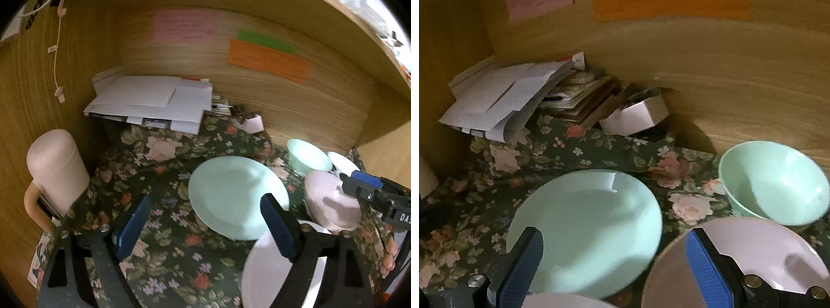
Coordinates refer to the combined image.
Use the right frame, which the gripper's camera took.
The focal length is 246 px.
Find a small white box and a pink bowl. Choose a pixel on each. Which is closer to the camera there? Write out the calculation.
Small white box: pixel (636, 115), depth ≈ 27.7 cm
Pink bowl: pixel (758, 265), depth ≈ 17.8 cm
Comparison: 17.8 < 27.7
Closer: pink bowl
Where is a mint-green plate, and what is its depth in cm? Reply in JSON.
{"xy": [588, 226], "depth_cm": 27.5}
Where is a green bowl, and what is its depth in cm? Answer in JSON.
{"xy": [775, 183], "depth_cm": 26.6}
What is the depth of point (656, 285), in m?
0.162
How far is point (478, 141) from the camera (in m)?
0.321
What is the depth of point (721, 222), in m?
0.189
